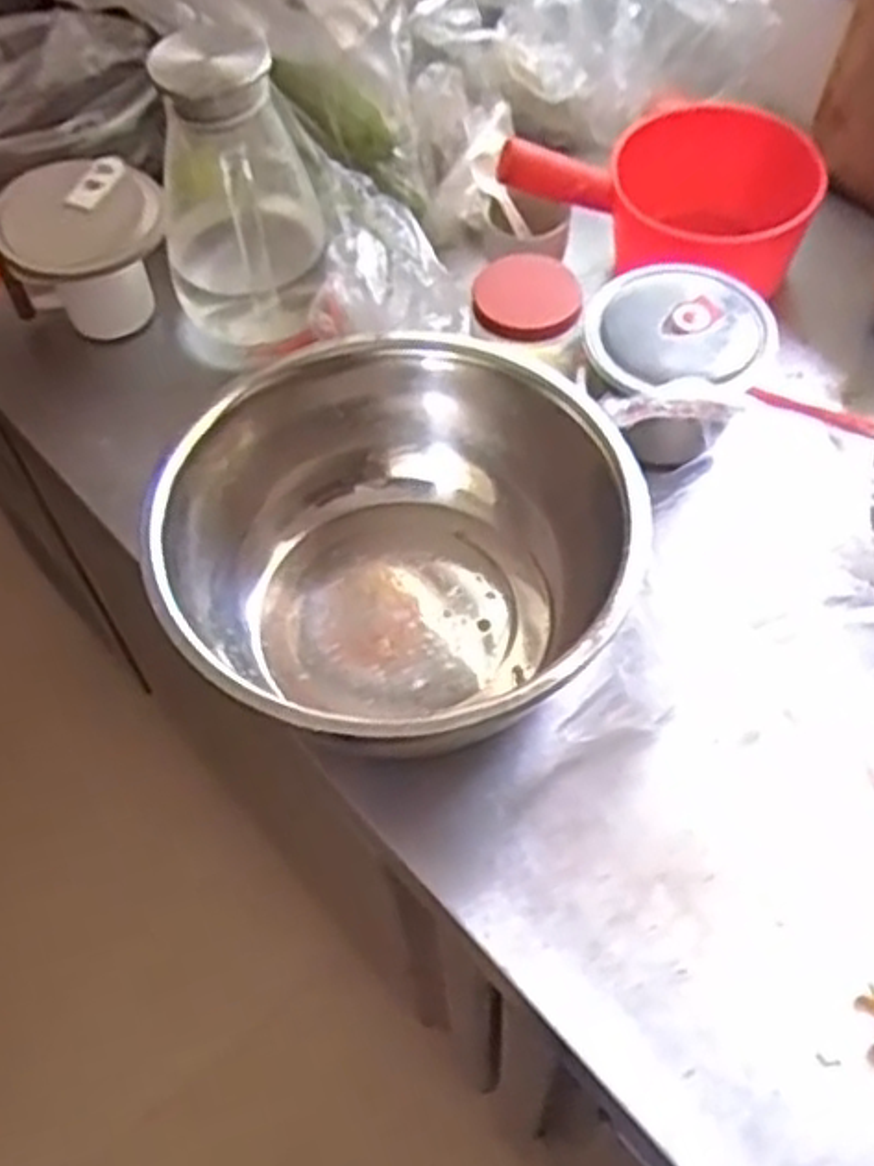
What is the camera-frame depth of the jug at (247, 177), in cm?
91.7
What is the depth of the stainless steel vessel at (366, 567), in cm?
78.8
